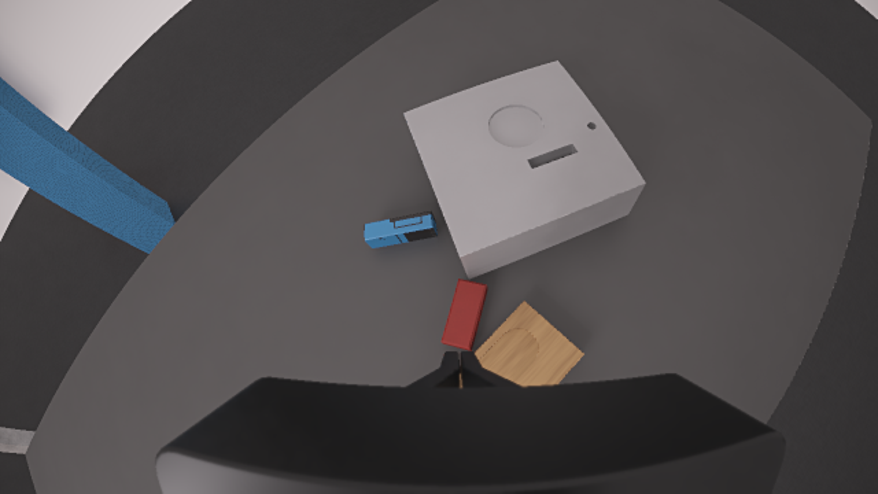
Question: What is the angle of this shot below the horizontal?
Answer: 66 degrees

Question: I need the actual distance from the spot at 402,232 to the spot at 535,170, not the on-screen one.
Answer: 11 cm

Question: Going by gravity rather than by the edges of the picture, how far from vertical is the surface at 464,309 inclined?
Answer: 90 degrees

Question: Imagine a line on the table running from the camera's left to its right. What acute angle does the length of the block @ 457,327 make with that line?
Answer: 74 degrees

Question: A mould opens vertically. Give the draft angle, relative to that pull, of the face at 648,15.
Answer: 90 degrees

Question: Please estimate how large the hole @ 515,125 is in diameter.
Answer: 4 cm

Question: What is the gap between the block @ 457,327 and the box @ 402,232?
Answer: 4 cm

